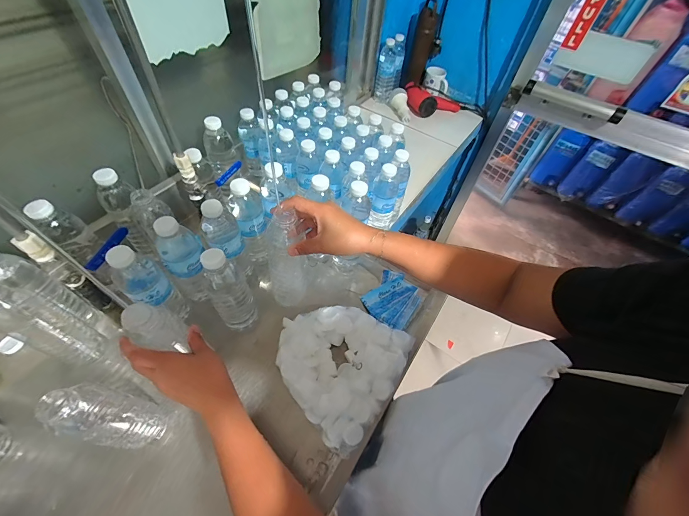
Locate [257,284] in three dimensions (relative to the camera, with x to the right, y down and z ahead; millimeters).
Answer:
(-191, 58, 647)

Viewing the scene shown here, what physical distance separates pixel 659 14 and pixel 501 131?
734 millimetres

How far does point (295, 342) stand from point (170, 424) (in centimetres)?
23.5

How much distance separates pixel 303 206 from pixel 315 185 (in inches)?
4.64

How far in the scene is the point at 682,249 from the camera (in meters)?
1.796

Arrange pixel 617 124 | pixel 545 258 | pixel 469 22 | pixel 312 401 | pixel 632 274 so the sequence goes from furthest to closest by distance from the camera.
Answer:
pixel 545 258, pixel 469 22, pixel 617 124, pixel 312 401, pixel 632 274

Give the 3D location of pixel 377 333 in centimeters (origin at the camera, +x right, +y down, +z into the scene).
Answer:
(6.1, 13.8, 54.1)

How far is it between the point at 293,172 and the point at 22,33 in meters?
0.560

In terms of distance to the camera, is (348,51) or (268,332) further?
(348,51)

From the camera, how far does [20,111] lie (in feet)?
1.978

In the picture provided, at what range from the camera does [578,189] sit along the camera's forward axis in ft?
6.378

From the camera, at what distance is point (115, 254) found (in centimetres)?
40.0

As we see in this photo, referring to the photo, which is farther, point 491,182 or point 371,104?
point 491,182

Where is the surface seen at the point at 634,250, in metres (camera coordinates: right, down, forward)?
(1.870, -0.048, 1.910)

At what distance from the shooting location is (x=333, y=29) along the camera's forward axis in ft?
3.647

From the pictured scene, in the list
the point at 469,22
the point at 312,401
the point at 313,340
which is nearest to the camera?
the point at 312,401

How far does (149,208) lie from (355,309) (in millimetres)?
392

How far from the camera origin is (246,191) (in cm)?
50.2

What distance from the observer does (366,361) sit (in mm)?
508

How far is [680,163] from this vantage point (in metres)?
0.959

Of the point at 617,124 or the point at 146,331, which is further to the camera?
the point at 617,124

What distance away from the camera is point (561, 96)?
3.107ft

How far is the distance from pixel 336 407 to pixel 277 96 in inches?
29.17
